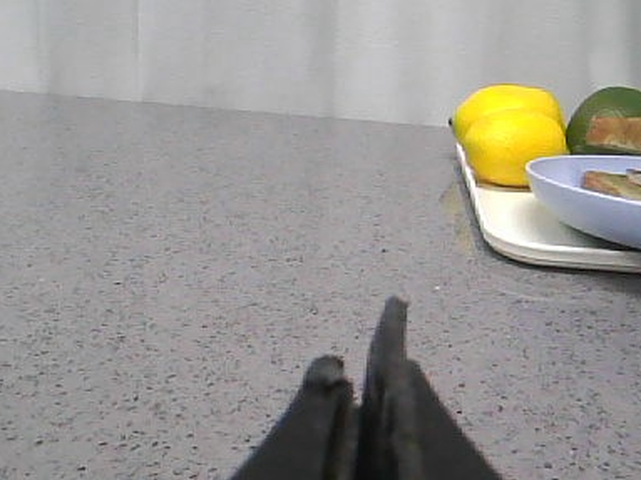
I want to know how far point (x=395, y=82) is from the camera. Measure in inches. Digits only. 30.5
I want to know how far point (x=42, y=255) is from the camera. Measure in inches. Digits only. 17.0
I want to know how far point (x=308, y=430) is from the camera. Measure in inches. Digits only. 3.8
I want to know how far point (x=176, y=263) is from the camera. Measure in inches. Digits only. 16.9
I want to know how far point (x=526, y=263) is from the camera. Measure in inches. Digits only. 17.8
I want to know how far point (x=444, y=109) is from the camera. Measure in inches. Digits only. 30.8
